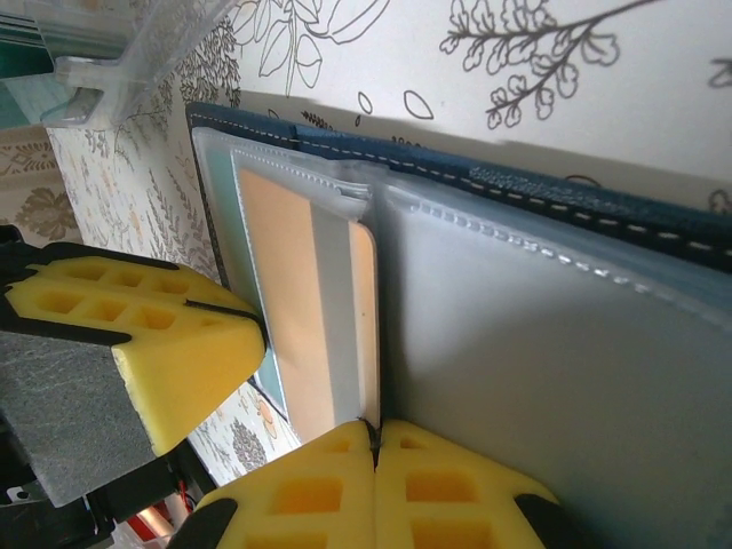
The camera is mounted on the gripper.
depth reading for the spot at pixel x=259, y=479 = 0.067 m
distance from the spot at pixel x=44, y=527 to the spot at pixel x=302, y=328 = 0.346 m
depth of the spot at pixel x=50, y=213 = 0.560 m
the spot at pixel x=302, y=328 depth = 0.108 m
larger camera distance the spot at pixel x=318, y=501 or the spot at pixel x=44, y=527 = The spot at pixel x=44, y=527
